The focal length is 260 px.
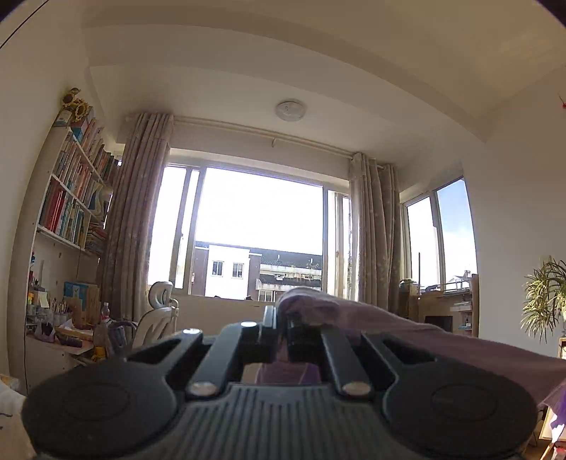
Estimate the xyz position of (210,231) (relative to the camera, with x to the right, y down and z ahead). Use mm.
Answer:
(-587, -145, 2212)

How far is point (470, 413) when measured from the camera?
4.1 cm

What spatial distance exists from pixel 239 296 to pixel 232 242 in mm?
458

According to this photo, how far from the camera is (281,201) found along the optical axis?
2.41 m

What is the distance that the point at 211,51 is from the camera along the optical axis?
49.38 inches

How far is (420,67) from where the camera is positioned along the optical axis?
135.8cm

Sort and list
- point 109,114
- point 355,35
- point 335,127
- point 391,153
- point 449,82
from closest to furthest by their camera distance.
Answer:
point 355,35, point 449,82, point 109,114, point 335,127, point 391,153

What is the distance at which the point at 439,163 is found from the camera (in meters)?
2.27

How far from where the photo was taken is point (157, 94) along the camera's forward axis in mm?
1737

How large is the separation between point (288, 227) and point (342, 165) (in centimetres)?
83.4

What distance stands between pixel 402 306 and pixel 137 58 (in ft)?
9.41

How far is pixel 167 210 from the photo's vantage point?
209.1cm

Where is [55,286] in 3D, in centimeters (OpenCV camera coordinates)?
(-128.3, 21.4, 109.5)

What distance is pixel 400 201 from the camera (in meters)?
2.57

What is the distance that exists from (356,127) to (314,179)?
0.66 metres

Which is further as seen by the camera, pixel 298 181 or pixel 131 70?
pixel 298 181

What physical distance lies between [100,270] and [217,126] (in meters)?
1.58

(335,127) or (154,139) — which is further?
(335,127)

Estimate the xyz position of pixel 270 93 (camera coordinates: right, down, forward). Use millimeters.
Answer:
(-71, -1245, 1861)

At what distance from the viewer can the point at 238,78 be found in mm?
1693

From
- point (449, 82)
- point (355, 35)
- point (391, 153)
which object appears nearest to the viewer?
point (355, 35)

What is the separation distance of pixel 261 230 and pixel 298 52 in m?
1.49

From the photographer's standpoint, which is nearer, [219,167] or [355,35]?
[355,35]
